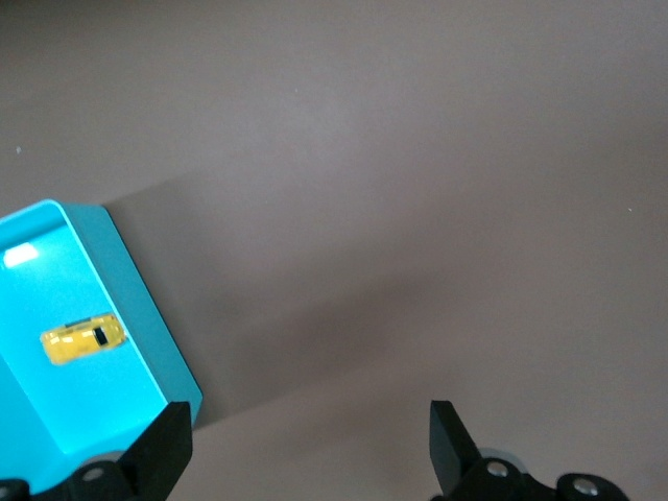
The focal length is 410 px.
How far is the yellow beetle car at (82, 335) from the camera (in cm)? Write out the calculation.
Actual size ≈ 4.4 cm
Edge pixels: (78, 322), (88, 353)
Apparent size = √((88 - 78)² + (353 - 322)²) = 33 px
Distance from the camera = focal length × actual size / apparent size = 410 × 4.4 / 33 = 54.7 cm
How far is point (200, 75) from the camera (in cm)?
49.3
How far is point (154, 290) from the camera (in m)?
0.542
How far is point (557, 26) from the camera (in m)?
0.499
